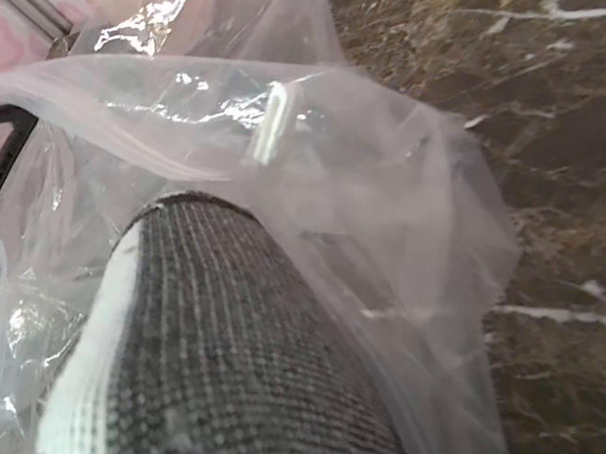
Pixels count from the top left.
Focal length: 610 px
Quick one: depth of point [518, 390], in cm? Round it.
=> 38 centimetres
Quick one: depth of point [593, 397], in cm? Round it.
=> 36 centimetres
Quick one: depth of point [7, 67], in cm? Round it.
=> 78 centimetres
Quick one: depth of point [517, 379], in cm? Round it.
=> 38 centimetres
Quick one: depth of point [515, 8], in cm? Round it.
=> 47 centimetres
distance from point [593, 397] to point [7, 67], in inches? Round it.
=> 29 inches
